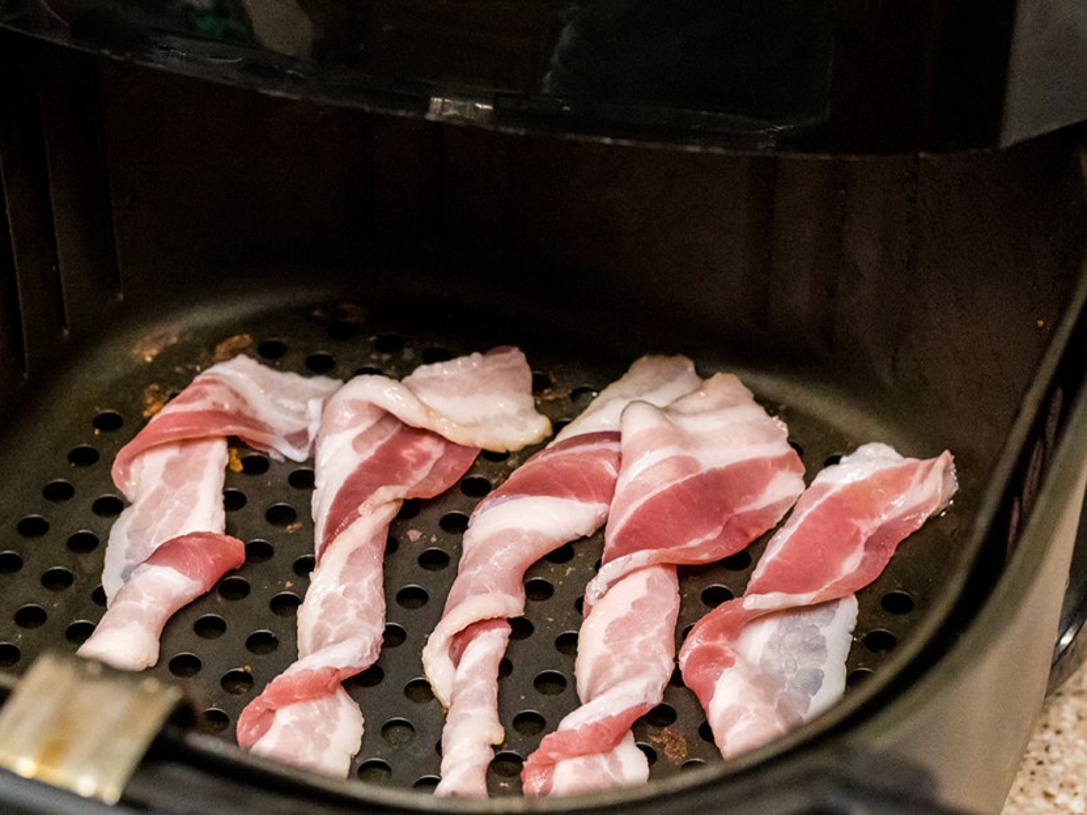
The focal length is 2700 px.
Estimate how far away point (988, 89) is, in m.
0.478
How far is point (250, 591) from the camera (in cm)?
56.2
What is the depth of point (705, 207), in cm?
58.8
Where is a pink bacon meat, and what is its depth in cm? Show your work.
Pixel: (512, 550)
Edge pixels: (434, 790), (648, 356)
Span in the image = √((648 − 434)² + (790 − 356)²) = 484 px
Actual span ≈ 10.0 cm
Depth = focal length × actual span / span in the image = 2700 × 10.0 / 484 = 55.8 cm
